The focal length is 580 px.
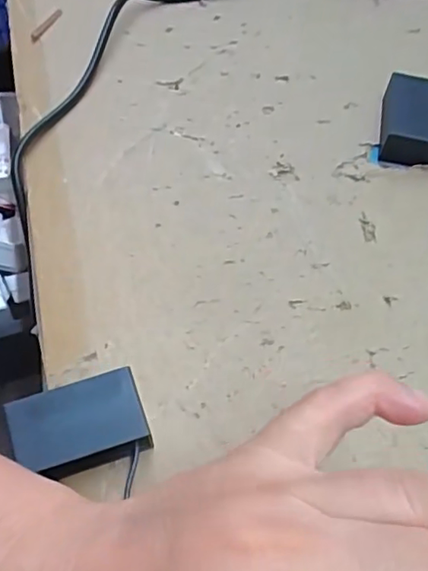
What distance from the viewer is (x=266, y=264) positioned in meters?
0.266

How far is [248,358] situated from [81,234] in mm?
100

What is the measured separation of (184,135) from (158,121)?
16mm

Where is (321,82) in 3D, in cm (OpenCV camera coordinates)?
(6.1, -11.4, 34.5)

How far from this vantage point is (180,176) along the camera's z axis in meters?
0.294

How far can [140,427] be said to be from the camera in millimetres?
199

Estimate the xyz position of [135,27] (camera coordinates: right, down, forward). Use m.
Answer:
(-0.047, -0.152, 0.365)

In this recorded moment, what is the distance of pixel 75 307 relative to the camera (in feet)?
0.822

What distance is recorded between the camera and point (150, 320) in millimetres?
247

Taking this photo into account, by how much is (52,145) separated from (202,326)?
0.434ft

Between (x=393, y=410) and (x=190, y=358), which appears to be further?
(x=190, y=358)

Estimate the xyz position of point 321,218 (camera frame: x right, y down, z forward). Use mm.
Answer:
(52, -32, 284)

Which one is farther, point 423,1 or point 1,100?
point 1,100

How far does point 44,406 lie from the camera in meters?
0.203

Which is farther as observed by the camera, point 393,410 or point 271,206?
point 271,206

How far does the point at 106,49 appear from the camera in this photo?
345 mm

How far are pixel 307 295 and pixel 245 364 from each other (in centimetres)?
4.5

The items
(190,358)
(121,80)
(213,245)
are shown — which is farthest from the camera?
(121,80)

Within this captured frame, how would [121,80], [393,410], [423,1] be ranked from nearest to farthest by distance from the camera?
[393,410], [121,80], [423,1]

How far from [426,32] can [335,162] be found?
13.6cm

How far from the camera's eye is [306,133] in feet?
1.041

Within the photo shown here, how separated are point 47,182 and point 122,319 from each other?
0.289 ft

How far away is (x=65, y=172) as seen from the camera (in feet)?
0.958
